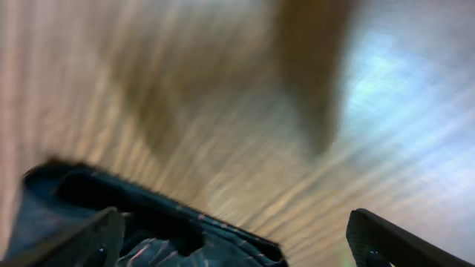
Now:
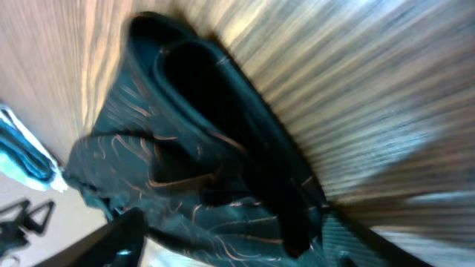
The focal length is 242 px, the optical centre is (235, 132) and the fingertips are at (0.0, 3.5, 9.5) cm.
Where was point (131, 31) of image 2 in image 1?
[25, 183]
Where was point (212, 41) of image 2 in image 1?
[82, 167]
